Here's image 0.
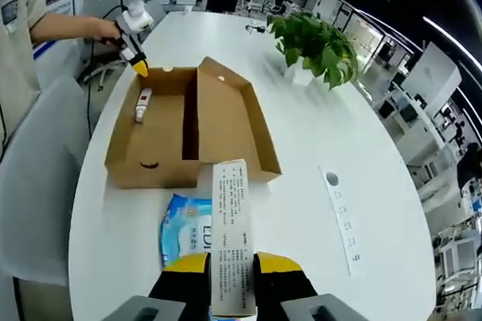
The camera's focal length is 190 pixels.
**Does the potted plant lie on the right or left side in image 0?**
right

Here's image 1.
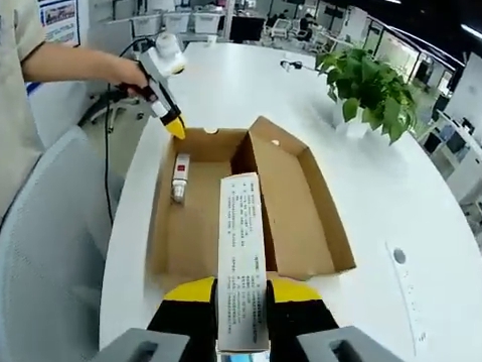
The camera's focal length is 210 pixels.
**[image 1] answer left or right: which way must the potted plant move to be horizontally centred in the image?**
left

